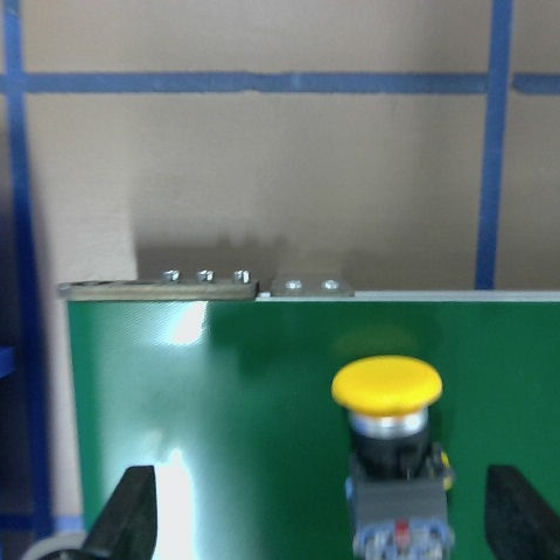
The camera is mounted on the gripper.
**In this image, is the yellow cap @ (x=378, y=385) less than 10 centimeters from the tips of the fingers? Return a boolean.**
true

